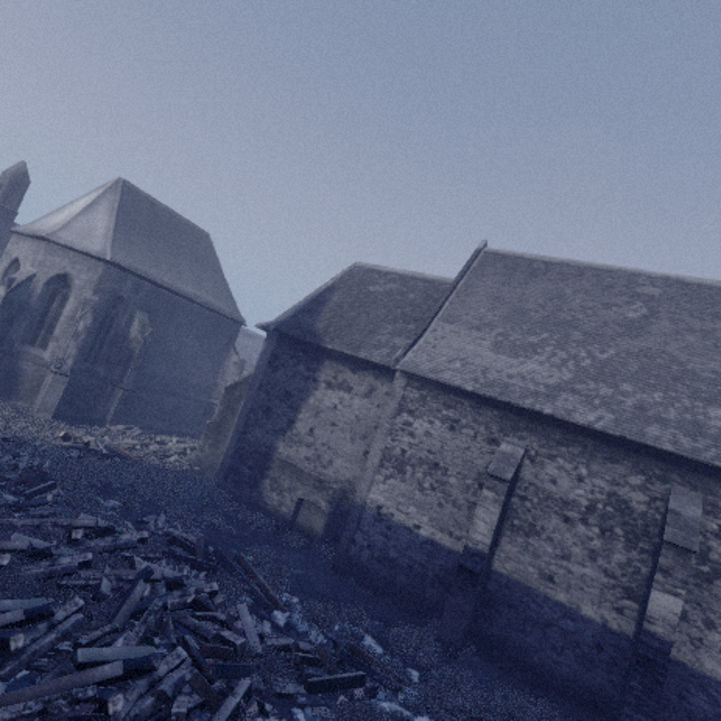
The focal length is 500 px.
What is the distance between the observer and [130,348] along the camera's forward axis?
2443cm

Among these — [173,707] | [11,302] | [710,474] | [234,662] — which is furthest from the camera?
[11,302]

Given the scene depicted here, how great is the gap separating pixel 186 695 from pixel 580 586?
1032 centimetres

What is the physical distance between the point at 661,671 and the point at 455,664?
444cm

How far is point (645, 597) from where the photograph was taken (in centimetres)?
1317

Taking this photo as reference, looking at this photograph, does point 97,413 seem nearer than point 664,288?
No

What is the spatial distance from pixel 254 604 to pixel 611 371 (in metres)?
12.0

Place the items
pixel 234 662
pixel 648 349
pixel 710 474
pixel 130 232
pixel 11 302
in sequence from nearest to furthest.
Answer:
1. pixel 234 662
2. pixel 710 474
3. pixel 648 349
4. pixel 11 302
5. pixel 130 232

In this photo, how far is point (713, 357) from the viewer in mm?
15125

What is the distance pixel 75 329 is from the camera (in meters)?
21.5

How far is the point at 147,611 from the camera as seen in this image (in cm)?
936

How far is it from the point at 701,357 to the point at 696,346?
0.46 m

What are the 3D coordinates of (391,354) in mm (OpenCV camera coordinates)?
(1127, -296, 18313)

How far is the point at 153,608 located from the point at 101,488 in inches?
335

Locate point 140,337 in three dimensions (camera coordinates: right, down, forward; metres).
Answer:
(-10.83, -1.23, 24.32)

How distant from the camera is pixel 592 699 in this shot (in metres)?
13.2

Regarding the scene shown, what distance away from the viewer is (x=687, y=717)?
40.6ft

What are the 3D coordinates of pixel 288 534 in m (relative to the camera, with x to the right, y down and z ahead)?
(-2.64, 6.28, 18.83)

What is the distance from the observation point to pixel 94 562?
10.8 m

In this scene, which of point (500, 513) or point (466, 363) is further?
point (466, 363)

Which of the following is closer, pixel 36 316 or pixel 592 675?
pixel 592 675

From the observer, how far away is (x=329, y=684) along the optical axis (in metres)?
9.82

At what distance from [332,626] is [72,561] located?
5.94 metres
